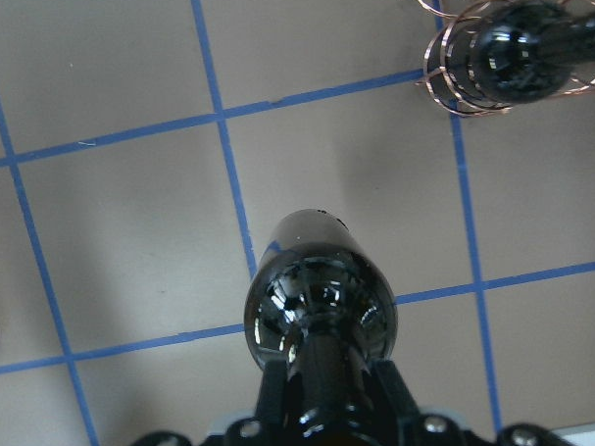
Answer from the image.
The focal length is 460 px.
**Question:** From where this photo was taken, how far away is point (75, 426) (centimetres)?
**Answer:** Somewhere near 55.2 cm.

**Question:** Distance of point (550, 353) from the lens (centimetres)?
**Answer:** Approximately 51.4 cm.

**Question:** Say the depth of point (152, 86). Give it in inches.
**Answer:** It's 18.8 in away.

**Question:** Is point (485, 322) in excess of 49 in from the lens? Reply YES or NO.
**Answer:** NO

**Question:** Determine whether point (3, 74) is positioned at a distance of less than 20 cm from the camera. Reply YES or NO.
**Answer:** NO

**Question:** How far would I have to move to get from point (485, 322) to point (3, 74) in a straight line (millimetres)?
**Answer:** approx 591 mm

